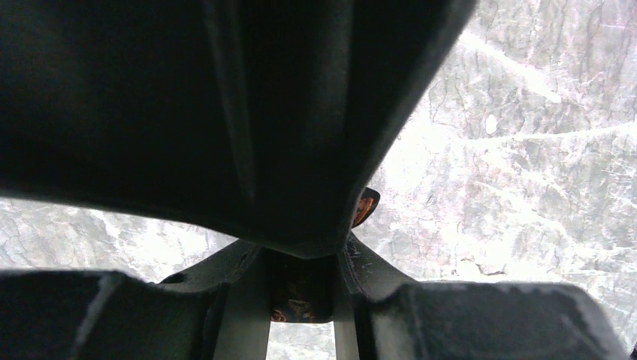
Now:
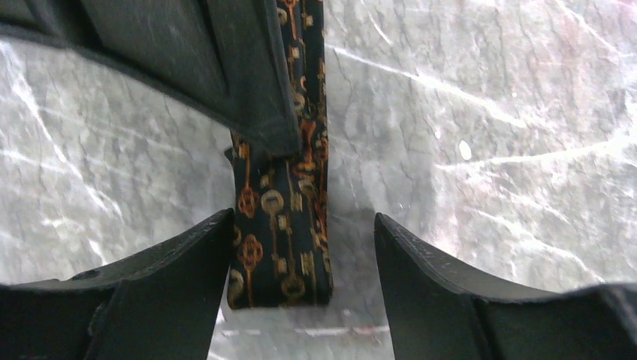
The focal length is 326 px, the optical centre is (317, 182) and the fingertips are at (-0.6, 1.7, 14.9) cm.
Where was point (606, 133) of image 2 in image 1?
[635, 113]
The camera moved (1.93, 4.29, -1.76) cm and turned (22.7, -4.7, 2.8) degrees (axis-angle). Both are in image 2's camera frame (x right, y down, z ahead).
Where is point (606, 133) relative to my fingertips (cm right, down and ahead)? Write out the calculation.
Same point in image 1: (635, 113)
Lens distortion: small
Corrected for the turn = (635, 113) rotated by (-22.7, 4.7, -2.8) degrees = (685, 226)
Shift in y = 226 - 133 = 93 px
Pixels from centre = 226 - 182 = 44 px
Depth = (focal length * move down - pixels from centre * move ahead) / shift = (326 * 4.29 - 44 * (-1.76)) / 93 = (1398.54 - (-77.44)) / 93 = 1475.98 / 93 = 15.9 cm
Right of the camera ≈ 14.3 cm
Down from the camera ≈ -2.4 cm
From the fingertips = (right, down, depth) - fingertips = (14.3, -2.4, 15.9) - (-0.6, 1.7, 14.9) = (14.9, -4.1, 1.0) cm
Between the fingers? no
